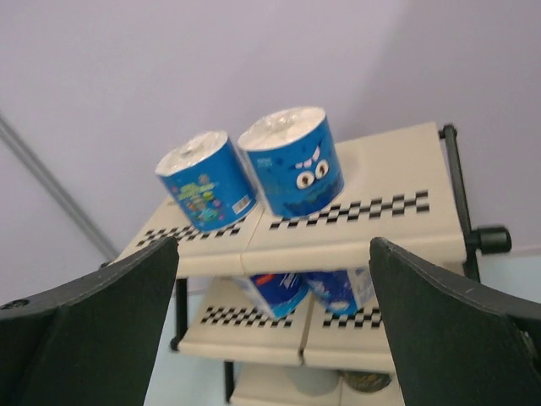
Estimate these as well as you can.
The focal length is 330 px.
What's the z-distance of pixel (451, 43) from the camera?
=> 524 millimetres
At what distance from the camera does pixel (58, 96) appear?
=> 724 millimetres
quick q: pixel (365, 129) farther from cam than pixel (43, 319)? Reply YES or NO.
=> YES
